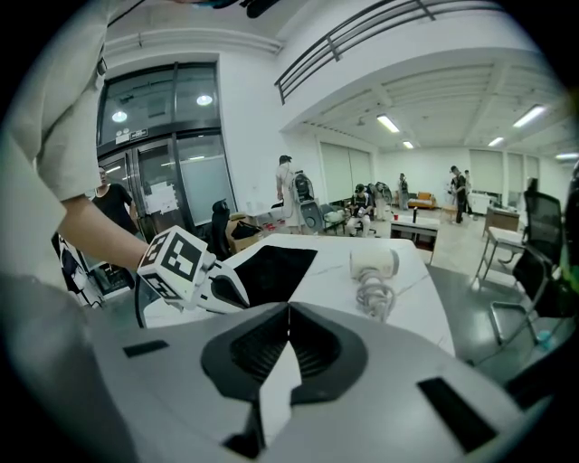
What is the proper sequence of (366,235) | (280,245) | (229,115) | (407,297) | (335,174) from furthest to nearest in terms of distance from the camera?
(335,174) > (366,235) > (229,115) > (280,245) > (407,297)

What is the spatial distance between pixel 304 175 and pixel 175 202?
2.270 meters

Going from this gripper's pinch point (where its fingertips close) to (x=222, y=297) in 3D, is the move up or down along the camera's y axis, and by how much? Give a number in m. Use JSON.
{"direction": "down", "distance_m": 0.060}

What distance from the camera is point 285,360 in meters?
0.170

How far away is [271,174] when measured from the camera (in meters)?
2.663

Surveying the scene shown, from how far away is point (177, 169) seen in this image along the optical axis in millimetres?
1884

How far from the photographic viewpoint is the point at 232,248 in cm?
200.5

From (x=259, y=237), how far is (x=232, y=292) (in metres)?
1.780

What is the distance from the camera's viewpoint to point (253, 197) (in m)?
2.556

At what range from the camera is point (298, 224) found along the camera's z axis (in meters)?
2.006

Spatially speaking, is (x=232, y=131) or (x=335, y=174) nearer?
(x=232, y=131)

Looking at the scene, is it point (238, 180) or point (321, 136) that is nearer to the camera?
point (238, 180)

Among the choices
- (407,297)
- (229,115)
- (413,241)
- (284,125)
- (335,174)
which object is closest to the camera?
(407,297)

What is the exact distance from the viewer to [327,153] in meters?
3.606

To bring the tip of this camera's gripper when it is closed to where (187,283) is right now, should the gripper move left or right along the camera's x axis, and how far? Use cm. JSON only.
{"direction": "left", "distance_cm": 13.0}

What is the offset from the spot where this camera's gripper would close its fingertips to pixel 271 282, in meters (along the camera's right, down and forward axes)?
(-0.045, 0.086, 0.266)

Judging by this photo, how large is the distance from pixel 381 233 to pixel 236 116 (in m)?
4.088

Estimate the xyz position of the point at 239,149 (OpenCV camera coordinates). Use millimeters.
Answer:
(-949, -1573, 2223)

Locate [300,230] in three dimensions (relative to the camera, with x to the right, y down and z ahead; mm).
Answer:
(169, -57, 2152)

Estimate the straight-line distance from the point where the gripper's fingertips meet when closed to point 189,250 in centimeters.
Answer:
15.5

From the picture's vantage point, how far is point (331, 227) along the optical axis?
3718mm

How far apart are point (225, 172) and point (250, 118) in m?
1.188

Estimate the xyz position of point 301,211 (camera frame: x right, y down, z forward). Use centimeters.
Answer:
(16.1, -31.7, 188.3)

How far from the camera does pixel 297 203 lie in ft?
6.196

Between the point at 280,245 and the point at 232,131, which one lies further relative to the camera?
the point at 232,131

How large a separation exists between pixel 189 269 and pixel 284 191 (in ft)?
6.238
